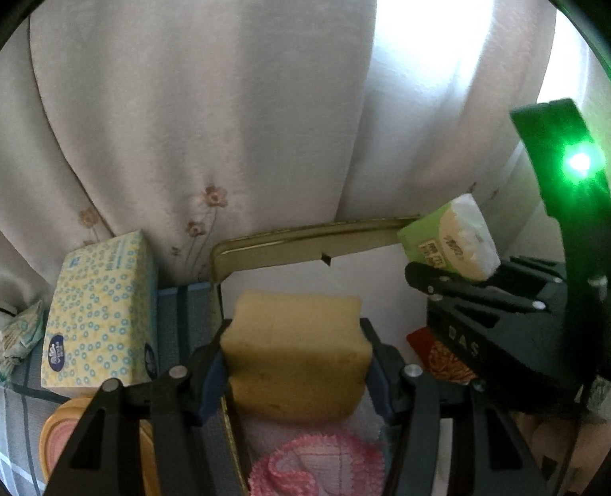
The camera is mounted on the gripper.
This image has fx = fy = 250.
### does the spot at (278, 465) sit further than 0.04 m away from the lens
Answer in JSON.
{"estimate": true}

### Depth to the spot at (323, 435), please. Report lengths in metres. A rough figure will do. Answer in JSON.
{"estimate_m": 0.09}

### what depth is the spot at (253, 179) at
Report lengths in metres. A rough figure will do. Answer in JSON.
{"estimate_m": 0.14}

